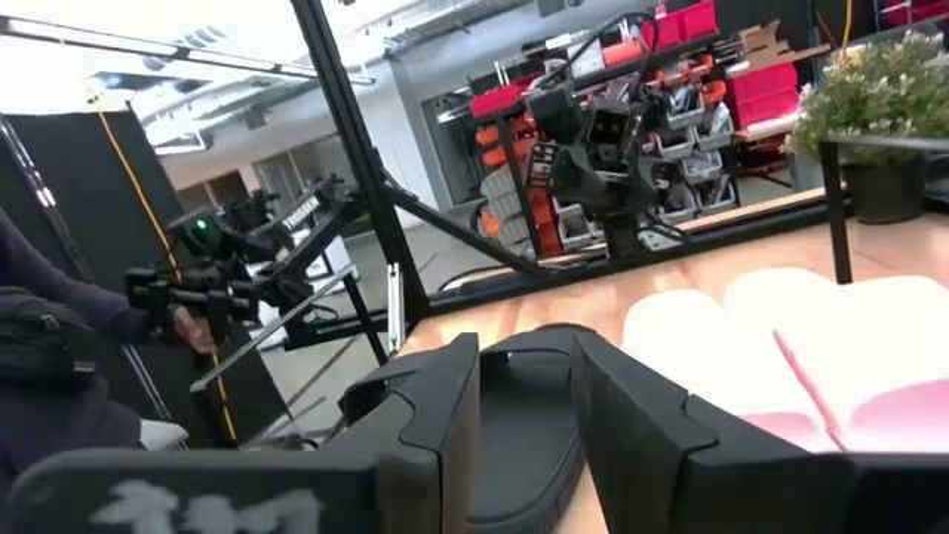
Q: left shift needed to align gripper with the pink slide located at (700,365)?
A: no
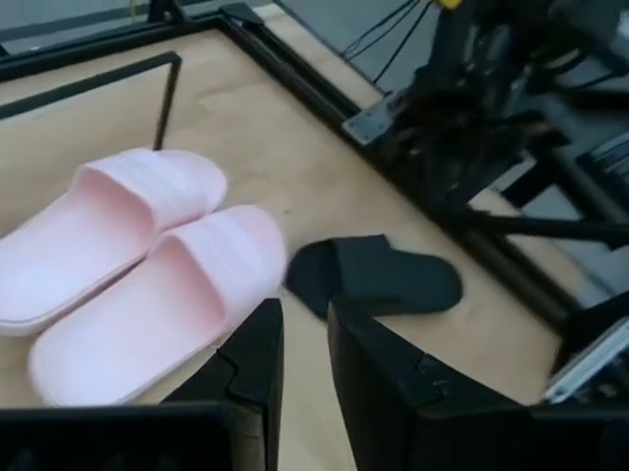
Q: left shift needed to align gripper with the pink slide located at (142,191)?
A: yes
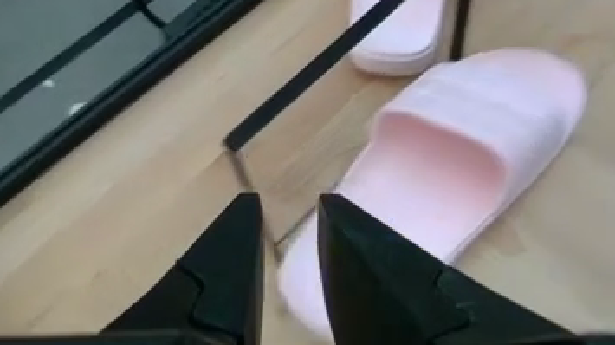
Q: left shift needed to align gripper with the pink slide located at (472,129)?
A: no
